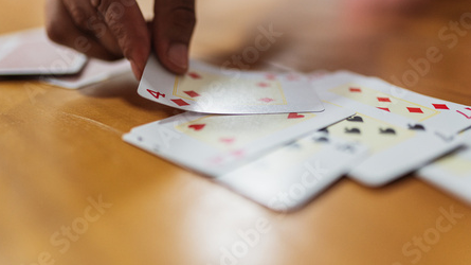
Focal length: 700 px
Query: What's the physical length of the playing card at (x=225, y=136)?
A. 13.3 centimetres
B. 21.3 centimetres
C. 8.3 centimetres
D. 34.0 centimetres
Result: C.
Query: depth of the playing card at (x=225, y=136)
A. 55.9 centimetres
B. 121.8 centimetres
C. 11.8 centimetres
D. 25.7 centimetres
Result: D.
